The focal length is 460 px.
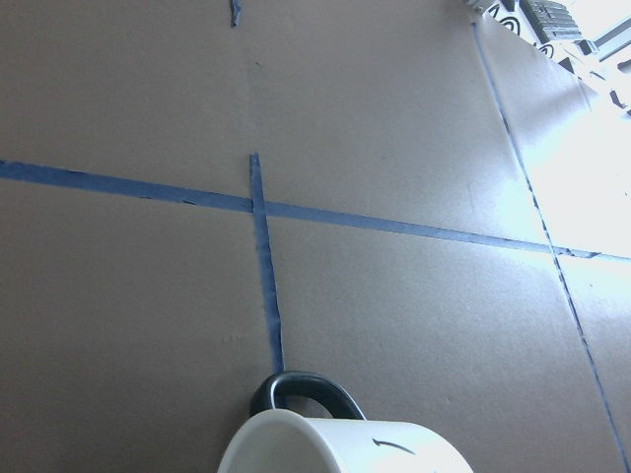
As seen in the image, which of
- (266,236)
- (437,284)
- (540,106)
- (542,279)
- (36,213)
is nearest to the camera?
(36,213)

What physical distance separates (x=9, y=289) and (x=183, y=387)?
0.287 ft

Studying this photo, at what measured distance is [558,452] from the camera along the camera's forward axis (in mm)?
394

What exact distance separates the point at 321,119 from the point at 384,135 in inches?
2.85

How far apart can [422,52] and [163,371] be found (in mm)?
449

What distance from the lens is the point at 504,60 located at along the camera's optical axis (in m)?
0.676

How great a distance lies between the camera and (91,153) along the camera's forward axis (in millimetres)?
236

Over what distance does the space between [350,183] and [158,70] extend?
6.15 inches

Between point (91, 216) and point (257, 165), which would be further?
point (257, 165)

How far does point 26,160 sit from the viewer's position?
0.706 ft

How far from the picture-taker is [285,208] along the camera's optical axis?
0.997ft

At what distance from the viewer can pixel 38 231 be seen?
0.207 metres

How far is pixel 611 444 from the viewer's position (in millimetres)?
456

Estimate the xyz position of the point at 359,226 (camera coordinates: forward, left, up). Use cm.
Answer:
(34.2, -3.3, 0.9)

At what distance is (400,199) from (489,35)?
435 millimetres

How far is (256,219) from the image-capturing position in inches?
11.28

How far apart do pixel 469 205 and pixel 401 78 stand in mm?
146

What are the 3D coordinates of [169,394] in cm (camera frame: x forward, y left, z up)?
(21.6, 6.9, -7.4)

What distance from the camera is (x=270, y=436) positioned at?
0.632ft

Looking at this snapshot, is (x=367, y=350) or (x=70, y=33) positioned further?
(x=367, y=350)

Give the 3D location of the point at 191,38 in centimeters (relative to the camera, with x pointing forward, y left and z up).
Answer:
(30.9, 8.4, 13.5)

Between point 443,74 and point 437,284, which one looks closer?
point 437,284

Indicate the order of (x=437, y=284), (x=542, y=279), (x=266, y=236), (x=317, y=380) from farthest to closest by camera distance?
(x=542, y=279)
(x=437, y=284)
(x=266, y=236)
(x=317, y=380)
